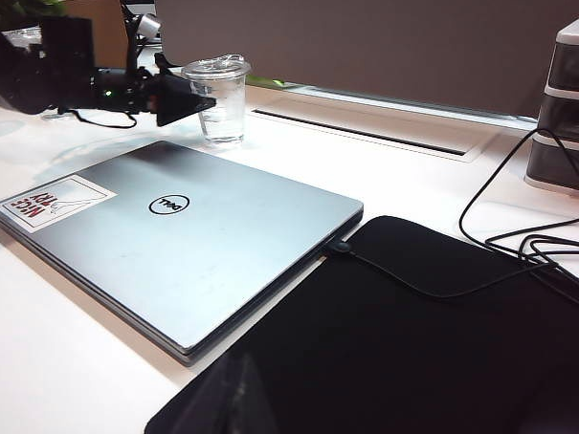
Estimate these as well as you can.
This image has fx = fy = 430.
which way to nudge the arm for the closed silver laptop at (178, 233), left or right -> left
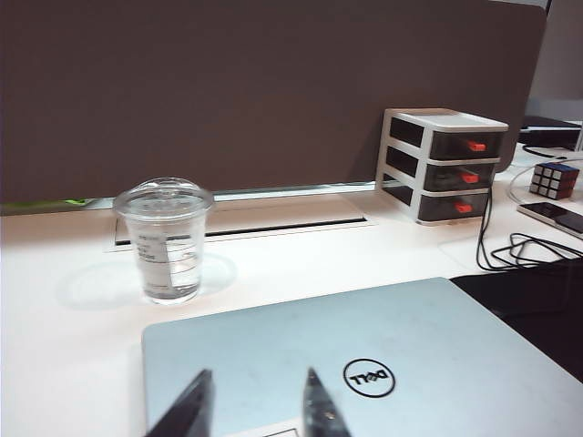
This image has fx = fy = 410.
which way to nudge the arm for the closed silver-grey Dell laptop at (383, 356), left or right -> right
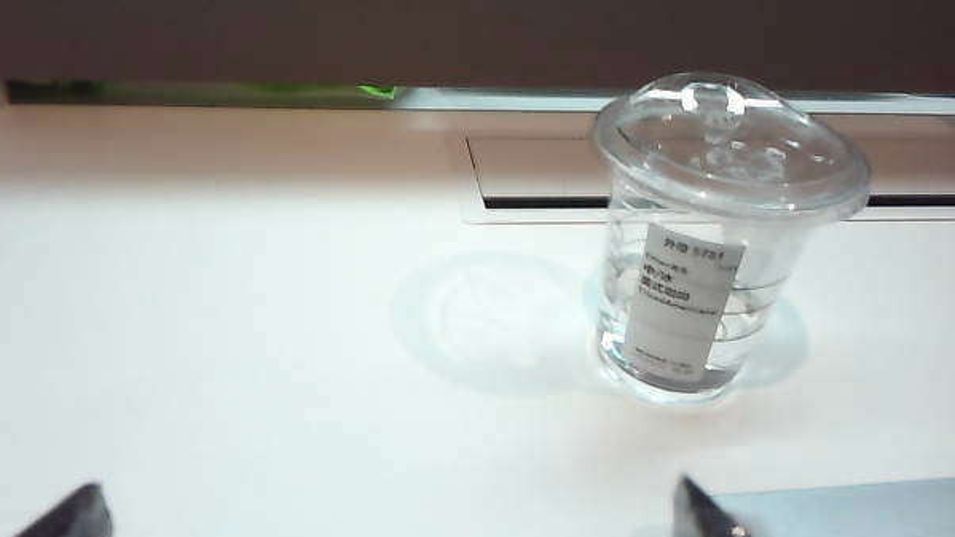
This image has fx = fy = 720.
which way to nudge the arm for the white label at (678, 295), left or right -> right
